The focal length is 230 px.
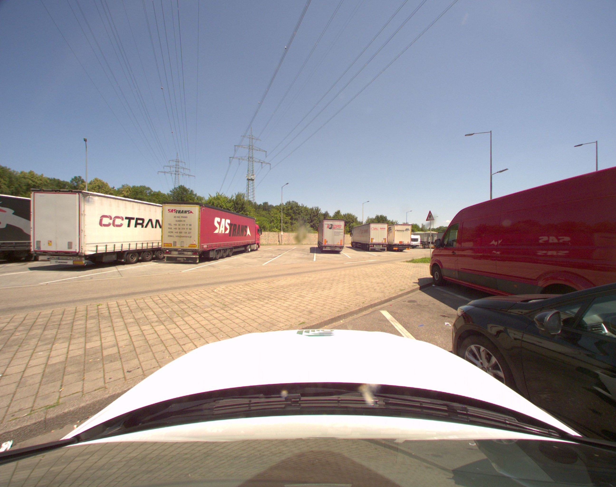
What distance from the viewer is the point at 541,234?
407 cm

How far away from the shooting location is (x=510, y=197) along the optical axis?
16.1 feet

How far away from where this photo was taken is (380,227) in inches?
1257

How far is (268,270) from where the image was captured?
12552mm

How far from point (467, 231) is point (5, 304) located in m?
11.9

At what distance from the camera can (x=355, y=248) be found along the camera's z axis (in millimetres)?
41044

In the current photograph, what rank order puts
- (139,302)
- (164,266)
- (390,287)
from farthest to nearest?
1. (164,266)
2. (390,287)
3. (139,302)

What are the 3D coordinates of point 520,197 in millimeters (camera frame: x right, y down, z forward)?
(4181, -880, 4628)

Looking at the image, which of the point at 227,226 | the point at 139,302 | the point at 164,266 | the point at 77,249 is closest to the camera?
the point at 139,302

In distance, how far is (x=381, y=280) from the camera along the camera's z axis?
844 cm

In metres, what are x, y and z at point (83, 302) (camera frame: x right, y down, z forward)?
(-5.70, 1.49, 5.75)

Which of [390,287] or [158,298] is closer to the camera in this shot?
[158,298]

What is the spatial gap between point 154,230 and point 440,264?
17929mm

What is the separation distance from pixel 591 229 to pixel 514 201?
1.62 m

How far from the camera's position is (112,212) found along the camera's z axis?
13.1 metres

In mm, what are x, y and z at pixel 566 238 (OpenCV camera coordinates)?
(3998, -54, 3629)

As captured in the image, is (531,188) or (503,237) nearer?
(531,188)

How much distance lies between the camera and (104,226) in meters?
12.6

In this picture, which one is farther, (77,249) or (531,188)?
(77,249)

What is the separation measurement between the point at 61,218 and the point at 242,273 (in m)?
9.40

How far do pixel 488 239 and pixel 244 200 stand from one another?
146 feet

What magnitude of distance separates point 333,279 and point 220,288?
3854 mm

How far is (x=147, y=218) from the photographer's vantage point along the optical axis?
1574 cm
